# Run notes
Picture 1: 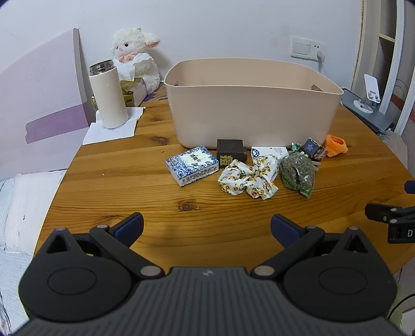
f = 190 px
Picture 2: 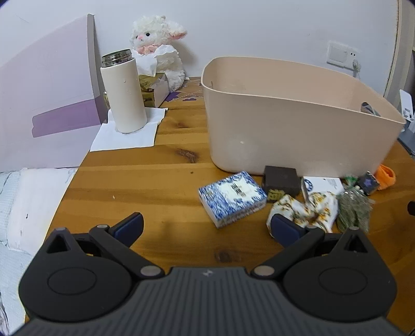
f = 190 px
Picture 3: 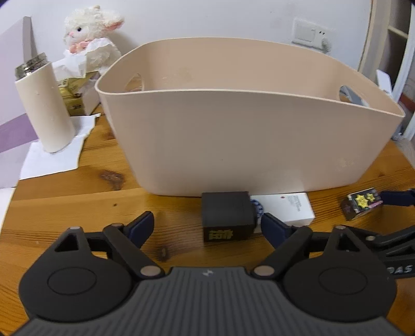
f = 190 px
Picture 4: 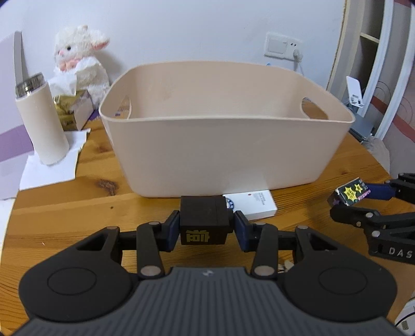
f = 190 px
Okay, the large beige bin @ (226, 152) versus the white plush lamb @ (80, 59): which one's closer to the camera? The large beige bin.
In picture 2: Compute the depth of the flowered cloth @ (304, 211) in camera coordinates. 19.5 cm.
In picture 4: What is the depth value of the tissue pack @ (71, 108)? 29.5 cm.
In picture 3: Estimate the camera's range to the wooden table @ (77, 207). 18.0 cm.
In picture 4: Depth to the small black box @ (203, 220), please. 13.8 cm.
